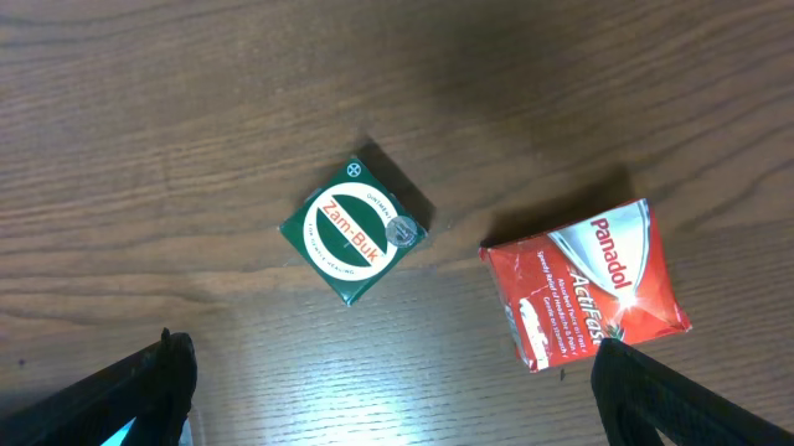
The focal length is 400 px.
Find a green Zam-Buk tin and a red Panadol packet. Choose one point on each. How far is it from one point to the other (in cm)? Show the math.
Green Zam-Buk tin: at (351, 231), depth ≈ 23.0 cm
Red Panadol packet: at (579, 274), depth ≈ 20.7 cm
Gap across the image ≈ 12.2 cm
Depth gap = 23.0 - 20.7 = 2.3 cm
Straight-line distance = sqrt(gap across the image^2 + depth gap^2) = sqrt(12.2^2 + 2.3^2) = 12.4 cm
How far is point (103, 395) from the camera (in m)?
0.07
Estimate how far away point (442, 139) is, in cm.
25.2
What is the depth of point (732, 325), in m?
0.23
